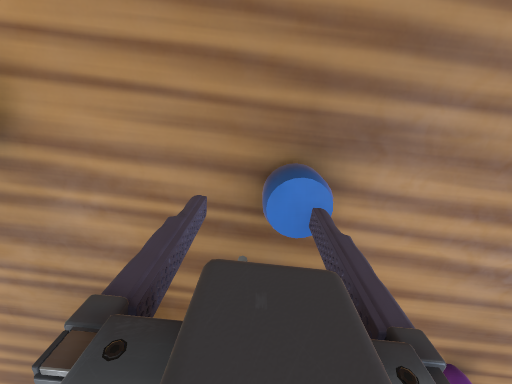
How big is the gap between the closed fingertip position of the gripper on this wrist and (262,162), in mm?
84

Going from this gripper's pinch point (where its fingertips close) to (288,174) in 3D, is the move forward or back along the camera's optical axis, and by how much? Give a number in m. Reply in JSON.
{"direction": "forward", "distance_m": 0.027}

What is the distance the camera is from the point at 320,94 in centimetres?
21.2

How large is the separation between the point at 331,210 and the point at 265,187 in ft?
0.22

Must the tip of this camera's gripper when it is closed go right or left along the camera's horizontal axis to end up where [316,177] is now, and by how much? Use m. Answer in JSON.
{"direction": "right", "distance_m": 0.052}

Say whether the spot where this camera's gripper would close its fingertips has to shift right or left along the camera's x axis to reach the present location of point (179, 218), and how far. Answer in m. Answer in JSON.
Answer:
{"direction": "left", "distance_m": 0.047}

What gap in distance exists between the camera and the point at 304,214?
0.657 feet

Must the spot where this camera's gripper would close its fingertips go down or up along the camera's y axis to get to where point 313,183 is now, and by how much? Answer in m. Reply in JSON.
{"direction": "up", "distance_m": 0.023}

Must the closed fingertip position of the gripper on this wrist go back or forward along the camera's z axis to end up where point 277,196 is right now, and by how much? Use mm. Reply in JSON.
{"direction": "forward", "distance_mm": 27}

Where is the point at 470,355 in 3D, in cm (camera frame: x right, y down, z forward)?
(33.5, 25.5, 33.7)

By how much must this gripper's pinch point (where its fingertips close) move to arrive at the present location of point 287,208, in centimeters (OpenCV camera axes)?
(2.7, 0.0, 3.1)

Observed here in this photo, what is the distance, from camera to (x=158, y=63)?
0.21 meters

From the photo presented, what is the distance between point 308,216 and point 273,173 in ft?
0.18

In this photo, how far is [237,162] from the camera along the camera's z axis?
0.24 m

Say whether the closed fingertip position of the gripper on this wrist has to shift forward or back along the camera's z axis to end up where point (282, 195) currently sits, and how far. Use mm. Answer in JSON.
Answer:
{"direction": "forward", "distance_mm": 26}

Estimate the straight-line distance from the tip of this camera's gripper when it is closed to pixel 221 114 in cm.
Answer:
11.5

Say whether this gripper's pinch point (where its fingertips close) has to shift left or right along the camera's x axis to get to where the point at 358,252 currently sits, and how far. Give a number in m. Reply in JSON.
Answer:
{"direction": "right", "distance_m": 0.052}

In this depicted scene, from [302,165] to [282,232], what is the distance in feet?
0.23

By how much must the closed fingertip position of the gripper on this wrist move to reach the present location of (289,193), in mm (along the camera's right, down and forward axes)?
(28, -14, 25)

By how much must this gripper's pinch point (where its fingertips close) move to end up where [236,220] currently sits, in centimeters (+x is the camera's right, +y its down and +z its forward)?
(-2.6, 2.0, 9.5)
